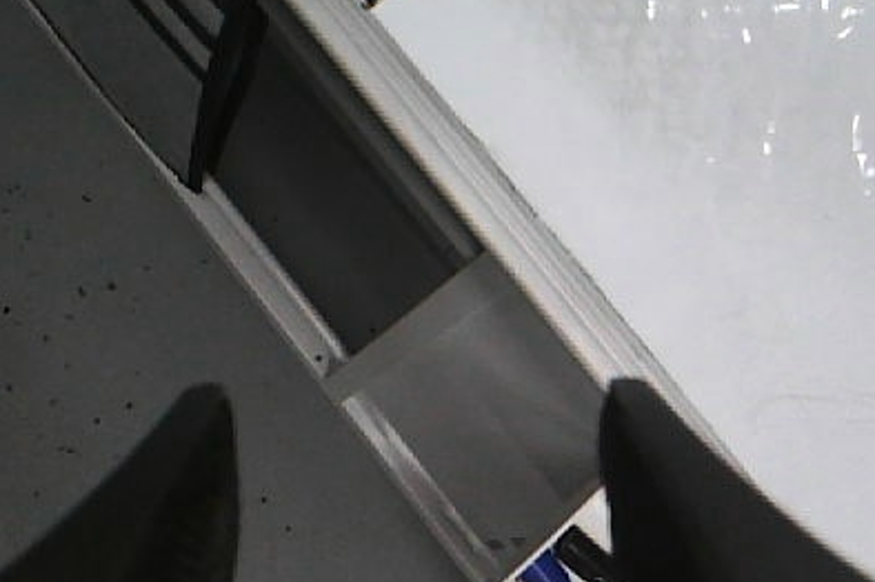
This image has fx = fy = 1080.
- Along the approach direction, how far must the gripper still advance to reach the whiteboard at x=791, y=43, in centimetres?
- Around 19.6 cm forward.
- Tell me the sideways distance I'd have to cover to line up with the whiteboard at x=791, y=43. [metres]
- That's 0.103 m to the right.
